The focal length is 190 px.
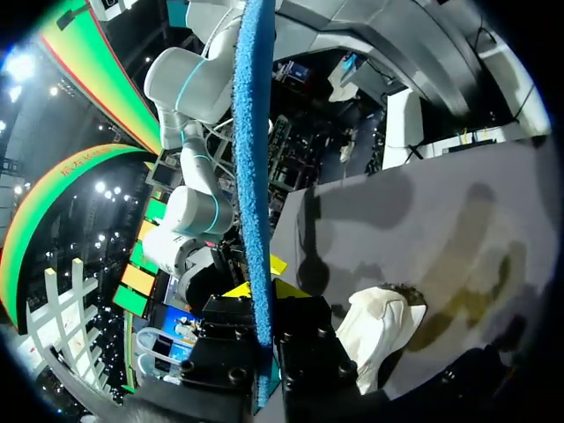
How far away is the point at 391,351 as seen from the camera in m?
0.170

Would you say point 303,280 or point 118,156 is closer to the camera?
point 303,280

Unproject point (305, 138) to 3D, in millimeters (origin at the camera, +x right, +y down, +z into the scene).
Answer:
(464, -1108, 2704)

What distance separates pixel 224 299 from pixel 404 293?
268 mm

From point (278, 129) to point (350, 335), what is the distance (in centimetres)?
267.9

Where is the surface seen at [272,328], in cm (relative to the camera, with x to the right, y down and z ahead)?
(-0.1, 4.9, 6.7)

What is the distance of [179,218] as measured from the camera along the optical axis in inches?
14.27

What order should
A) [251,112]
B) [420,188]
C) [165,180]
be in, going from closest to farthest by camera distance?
[251,112]
[420,188]
[165,180]

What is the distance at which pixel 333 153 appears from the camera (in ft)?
7.659

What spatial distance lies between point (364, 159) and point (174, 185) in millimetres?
2173

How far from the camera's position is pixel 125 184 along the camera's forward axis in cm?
457.3

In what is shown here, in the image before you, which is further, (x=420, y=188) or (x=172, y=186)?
(x=172, y=186)

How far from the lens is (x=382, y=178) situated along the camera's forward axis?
15.18 inches

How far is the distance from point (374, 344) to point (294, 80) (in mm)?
5147

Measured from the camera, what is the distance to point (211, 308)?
7.3 cm

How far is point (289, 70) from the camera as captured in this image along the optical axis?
385.9 centimetres

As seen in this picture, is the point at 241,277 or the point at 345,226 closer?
the point at 241,277

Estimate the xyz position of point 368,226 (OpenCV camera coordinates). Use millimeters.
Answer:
(209, 36, 379)

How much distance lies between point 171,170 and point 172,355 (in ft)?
18.119

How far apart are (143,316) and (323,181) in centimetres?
726.2

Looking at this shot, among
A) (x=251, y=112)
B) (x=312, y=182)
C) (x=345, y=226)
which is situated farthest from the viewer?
(x=312, y=182)

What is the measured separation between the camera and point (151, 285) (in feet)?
17.446

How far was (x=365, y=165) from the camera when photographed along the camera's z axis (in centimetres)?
158.5
